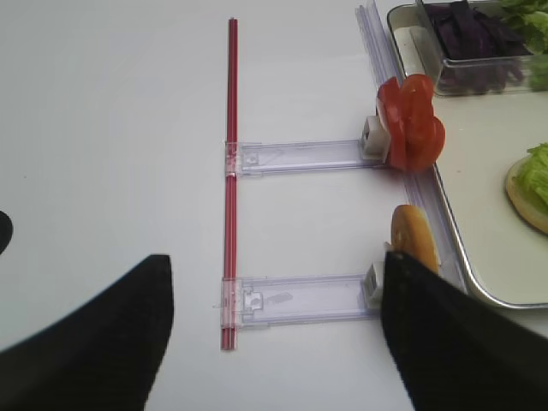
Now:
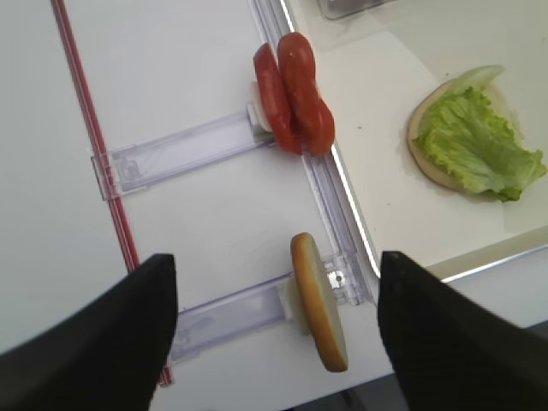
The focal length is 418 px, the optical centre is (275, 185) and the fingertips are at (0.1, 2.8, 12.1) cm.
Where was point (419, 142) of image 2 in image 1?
[518, 180]
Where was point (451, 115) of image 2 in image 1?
out of view
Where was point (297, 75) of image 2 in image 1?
[414, 104]
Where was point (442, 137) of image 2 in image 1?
[541, 176]
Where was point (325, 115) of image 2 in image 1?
[439, 126]
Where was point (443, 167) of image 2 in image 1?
[540, 200]
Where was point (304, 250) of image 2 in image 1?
[413, 214]
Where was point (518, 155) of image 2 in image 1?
out of view
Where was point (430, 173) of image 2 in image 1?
[526, 214]
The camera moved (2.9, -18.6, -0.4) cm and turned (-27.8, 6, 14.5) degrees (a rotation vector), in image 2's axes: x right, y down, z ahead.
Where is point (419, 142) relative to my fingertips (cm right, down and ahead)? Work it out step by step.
Match in image 1: (518, 180)
Lens distortion: small
Corrected for the turn = (518, 180) rotated by (27.8, -6, -14.5) degrees = (461, -100)
Parallax in y = -100 - 142 = -242 px
Pixels from centre = -100 - 185 = -285 px
Depth = (focal length * move down - pixels from centre * move ahead) / parallax = (418 * (-18.6) - (-285) * (-0.4)) / (-242) = (-7774.8 - 114) / (-242) = -7888.8 / (-242) = 32.6 cm
Right of the camera = (x - centre x) * depth / focal length = (419 - 275) * 32.6 / 418 = 11.2 cm
Down from the camera = (y - centre y) * depth / focal length = (142 - 185) * 32.6 / 418 = -3.4 cm
Offset = (right, down, depth) - fingertips = (11.2, -3.4, 32.6) - (0.1, 2.8, 12.1) = (11.1, -6.2, 20.5) cm
Between the fingers? no
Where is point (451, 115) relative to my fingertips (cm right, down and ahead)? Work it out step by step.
Match in image 1: out of view, so can't triangulate
Estimated depth ≈ 31.8 cm
Right of the camera = (x - centre x) * depth / focal length = (451 - 275) * 31.8 / 418 = 13.4 cm
Down from the camera = (y - centre y) * depth / focal length = (115 - 185) * 31.8 / 418 = -5.3 cm
Offset = (right, down, depth) - fingertips = (13.4, -5.3, 31.8) - (0.1, 2.8, 12.1) = (13.3, -8.1, 19.7) cm
Between the fingers? no
